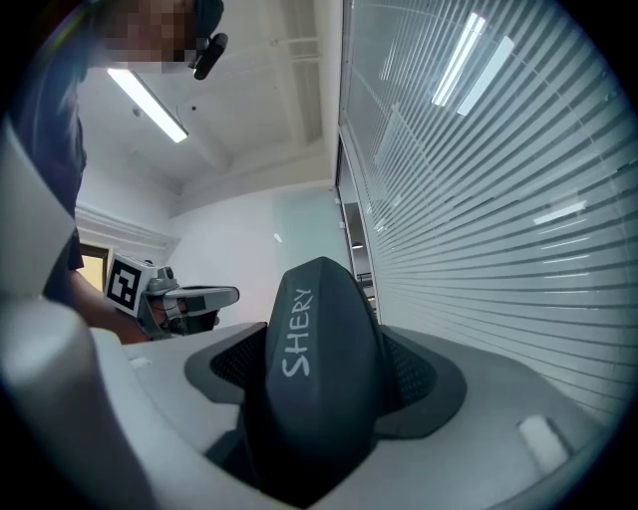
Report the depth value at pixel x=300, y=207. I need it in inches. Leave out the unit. 75.6
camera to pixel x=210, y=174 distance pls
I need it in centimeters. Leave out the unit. 232.6
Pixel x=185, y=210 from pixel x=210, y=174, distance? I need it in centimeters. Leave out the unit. 85.1
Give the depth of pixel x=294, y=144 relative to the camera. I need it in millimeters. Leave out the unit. 2212
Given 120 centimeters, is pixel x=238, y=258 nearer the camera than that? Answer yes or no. No
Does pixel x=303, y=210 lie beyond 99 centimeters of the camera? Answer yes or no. Yes
